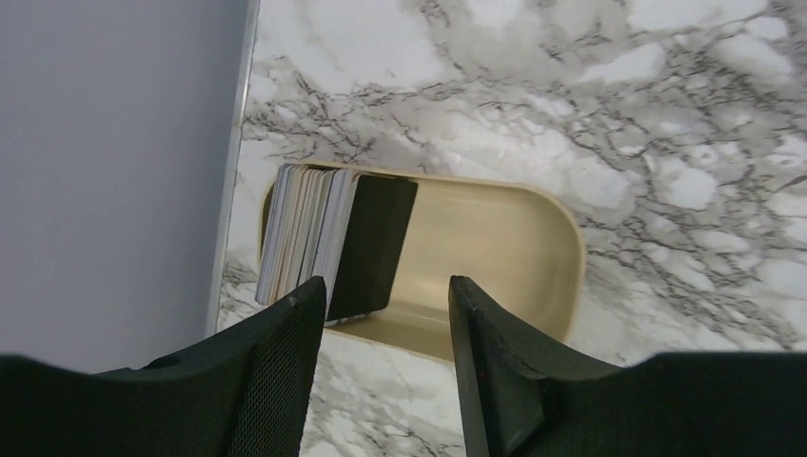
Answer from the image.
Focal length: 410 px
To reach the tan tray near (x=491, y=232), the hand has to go right.
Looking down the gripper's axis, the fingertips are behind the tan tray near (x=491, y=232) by 7.9 cm.
